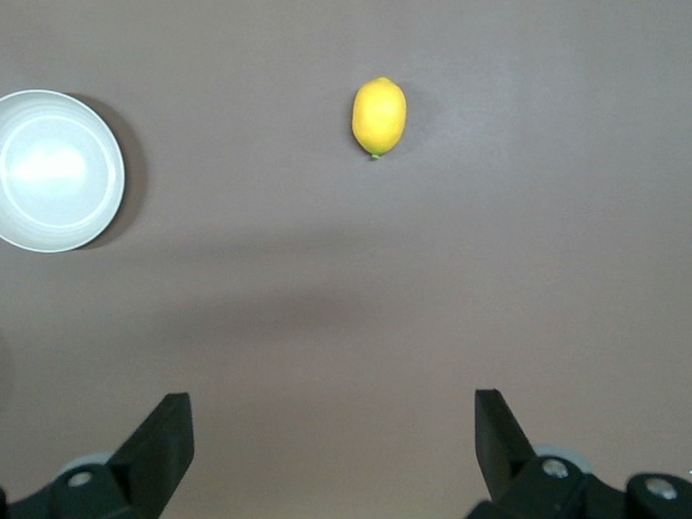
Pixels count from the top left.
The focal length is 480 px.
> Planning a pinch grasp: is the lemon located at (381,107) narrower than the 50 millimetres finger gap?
no
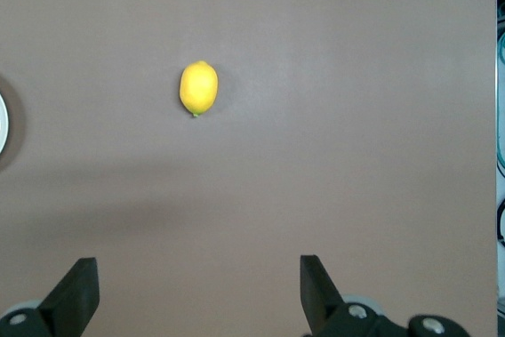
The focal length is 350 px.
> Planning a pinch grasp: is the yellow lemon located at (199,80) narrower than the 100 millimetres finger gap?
yes
